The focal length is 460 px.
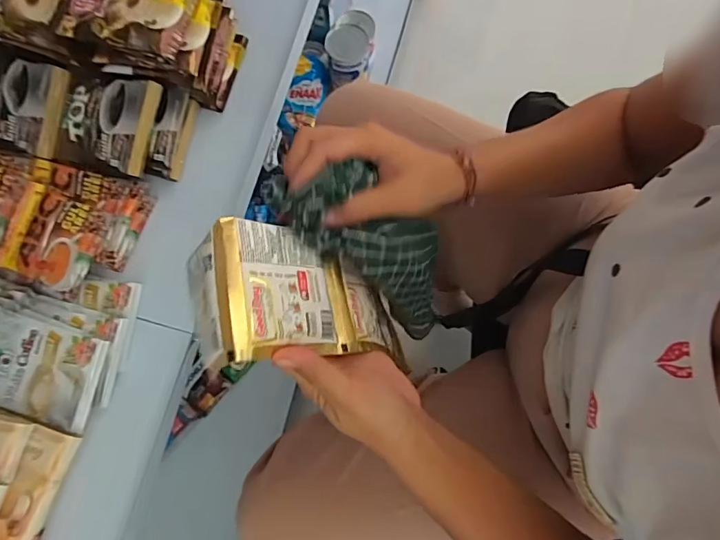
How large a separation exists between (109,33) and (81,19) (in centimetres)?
3.0

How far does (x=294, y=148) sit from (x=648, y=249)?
9.16 inches

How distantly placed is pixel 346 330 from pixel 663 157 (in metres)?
0.325

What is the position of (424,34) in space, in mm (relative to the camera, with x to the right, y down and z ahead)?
(206, -753, 1462)

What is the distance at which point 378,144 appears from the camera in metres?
0.323

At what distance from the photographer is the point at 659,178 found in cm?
28.7

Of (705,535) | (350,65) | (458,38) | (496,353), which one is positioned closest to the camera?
(705,535)

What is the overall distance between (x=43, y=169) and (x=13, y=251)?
83 millimetres

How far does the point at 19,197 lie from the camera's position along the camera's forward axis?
0.428 metres

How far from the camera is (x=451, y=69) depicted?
161.0 centimetres

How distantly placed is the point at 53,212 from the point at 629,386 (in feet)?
1.568

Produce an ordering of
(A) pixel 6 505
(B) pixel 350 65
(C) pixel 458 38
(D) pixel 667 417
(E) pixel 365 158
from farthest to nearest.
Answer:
(C) pixel 458 38 > (B) pixel 350 65 > (A) pixel 6 505 > (E) pixel 365 158 > (D) pixel 667 417

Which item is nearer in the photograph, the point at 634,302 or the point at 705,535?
the point at 705,535

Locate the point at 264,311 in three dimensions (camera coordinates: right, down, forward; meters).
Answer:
(-0.055, 0.024, 0.266)

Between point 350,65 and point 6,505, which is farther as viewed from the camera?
point 350,65

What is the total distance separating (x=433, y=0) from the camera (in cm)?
133.4

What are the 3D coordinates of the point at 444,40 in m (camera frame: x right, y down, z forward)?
(0.276, -0.749, 1.494)

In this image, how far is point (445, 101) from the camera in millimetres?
1742

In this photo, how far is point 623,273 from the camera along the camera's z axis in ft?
0.917

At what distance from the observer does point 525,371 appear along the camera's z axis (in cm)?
47.2

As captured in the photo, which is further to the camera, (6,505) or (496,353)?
(496,353)

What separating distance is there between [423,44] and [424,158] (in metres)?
1.351

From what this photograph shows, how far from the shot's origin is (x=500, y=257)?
0.543 meters
